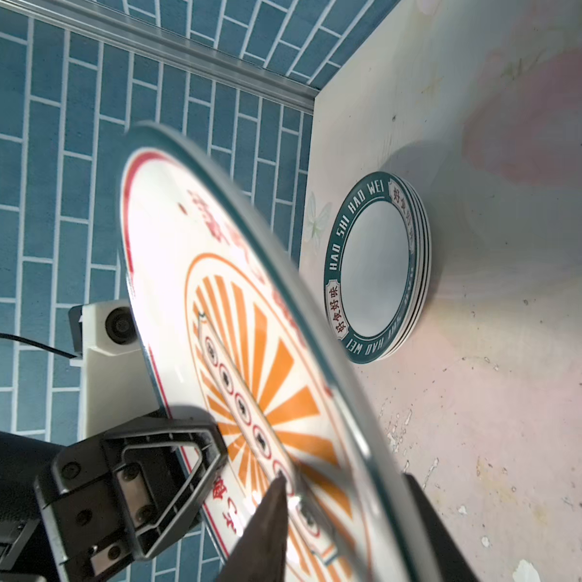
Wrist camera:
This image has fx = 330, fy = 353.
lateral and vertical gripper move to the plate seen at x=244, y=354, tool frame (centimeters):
left by 2.8, up by 2.8
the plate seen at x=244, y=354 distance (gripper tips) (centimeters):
4.6
